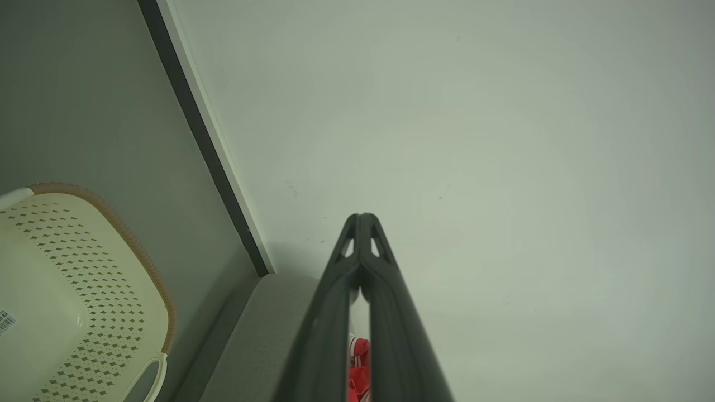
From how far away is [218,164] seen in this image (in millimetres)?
660

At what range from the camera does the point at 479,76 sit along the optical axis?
21.08 inches

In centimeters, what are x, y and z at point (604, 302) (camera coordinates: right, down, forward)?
(73.8, 26.7, 78.0)

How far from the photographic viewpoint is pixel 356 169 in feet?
2.161

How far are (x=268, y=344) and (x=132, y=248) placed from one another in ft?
1.269

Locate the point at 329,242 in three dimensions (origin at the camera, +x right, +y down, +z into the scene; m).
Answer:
(-0.088, 0.083, 0.789)

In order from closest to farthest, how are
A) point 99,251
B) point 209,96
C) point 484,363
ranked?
point 99,251 → point 209,96 → point 484,363

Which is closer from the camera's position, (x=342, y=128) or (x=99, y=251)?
(x=99, y=251)

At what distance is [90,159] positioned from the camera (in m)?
0.422

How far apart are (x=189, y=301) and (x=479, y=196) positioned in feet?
2.502

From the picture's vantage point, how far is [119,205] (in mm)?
470

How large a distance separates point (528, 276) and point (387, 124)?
1.879ft

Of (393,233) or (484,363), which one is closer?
(393,233)

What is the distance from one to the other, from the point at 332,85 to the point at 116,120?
1.336ft

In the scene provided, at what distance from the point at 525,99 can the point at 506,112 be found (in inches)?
1.69

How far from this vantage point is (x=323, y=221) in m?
0.749

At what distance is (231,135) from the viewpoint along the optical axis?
0.621m

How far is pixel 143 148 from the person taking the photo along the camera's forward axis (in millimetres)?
519

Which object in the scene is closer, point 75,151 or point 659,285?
point 75,151

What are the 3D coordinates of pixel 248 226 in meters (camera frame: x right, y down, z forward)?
(-0.315, 0.035, 0.763)

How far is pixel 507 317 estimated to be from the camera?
82.8 cm

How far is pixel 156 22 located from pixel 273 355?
725mm

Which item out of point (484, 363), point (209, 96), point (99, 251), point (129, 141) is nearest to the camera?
point (99, 251)
